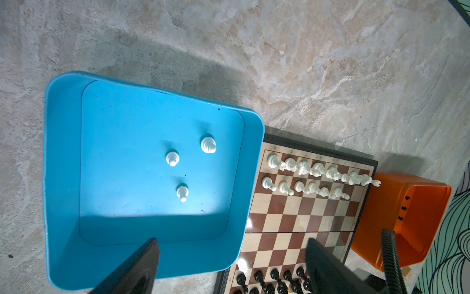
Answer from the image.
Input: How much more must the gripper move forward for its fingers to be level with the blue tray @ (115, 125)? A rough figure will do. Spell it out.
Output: Eleven centimetres.
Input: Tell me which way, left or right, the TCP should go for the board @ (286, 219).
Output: Right.
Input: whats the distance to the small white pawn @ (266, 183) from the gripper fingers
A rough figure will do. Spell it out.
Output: Fifteen centimetres.
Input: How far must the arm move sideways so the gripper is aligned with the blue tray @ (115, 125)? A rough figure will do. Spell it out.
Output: Left by thirteen centimetres.
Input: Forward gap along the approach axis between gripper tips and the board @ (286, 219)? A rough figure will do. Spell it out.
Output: Fourteen centimetres.
